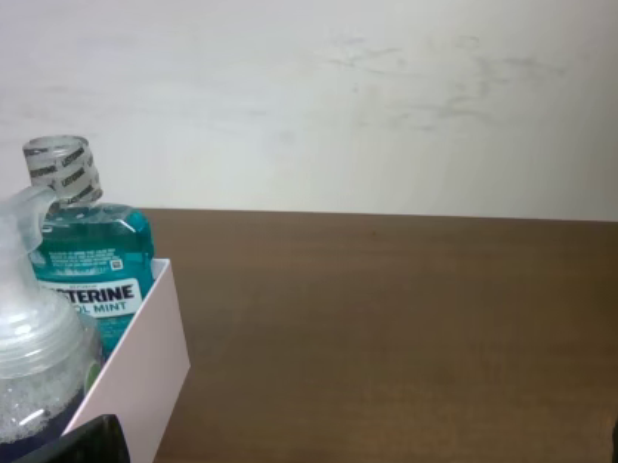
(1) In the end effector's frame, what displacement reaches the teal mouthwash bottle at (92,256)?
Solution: 156 millimeters to the left, 41 millimeters down and 183 millimeters forward.
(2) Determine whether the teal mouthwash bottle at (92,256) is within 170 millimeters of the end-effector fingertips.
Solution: No.
